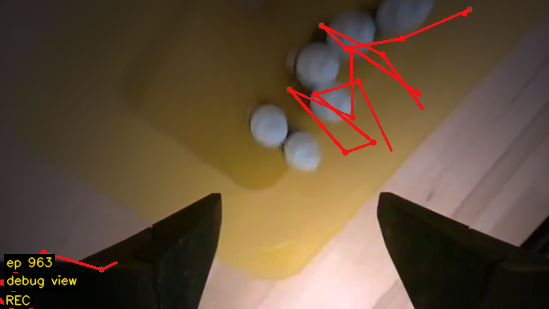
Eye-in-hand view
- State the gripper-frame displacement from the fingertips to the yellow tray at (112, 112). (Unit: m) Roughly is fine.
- 0.11 m left, 0.02 m up, 0.06 m forward.
